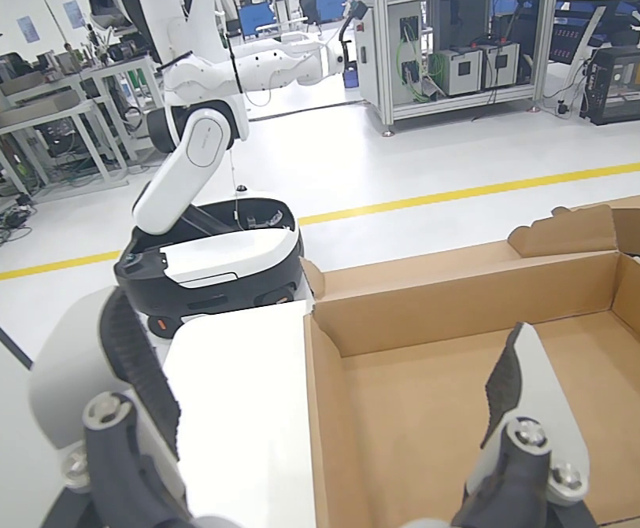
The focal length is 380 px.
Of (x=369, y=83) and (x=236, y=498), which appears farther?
(x=369, y=83)

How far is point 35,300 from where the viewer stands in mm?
1987

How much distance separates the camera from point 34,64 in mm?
3823

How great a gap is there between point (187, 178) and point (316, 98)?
324.0 cm

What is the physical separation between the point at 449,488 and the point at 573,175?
2.330 m

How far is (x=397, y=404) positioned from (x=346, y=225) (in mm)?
1749

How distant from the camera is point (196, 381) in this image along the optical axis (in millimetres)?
404

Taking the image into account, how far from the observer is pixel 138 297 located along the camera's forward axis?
135.8 centimetres

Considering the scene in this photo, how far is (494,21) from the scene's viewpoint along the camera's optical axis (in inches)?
133.14

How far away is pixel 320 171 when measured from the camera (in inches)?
106.62

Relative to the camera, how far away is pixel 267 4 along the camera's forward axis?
4.750 m

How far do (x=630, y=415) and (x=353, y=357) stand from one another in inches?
9.56

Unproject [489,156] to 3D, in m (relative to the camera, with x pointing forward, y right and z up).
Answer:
(2.447, 1.070, 0.680)

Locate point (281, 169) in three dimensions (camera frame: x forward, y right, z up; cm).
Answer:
(284.9, -28.3, 68.8)

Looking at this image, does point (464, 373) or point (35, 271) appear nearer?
point (464, 373)

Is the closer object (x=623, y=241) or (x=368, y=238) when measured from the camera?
(x=623, y=241)

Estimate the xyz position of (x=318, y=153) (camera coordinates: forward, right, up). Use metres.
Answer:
(2.977, -0.012, 0.842)

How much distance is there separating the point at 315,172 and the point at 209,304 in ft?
5.224

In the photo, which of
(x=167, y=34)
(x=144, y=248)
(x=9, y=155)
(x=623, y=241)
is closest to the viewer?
(x=623, y=241)

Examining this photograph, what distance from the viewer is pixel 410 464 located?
0.929ft

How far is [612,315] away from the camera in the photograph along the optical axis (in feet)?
1.222

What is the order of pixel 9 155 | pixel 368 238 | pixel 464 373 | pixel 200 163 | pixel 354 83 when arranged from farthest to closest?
pixel 354 83 > pixel 9 155 > pixel 368 238 > pixel 200 163 > pixel 464 373

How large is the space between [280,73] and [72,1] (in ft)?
16.794
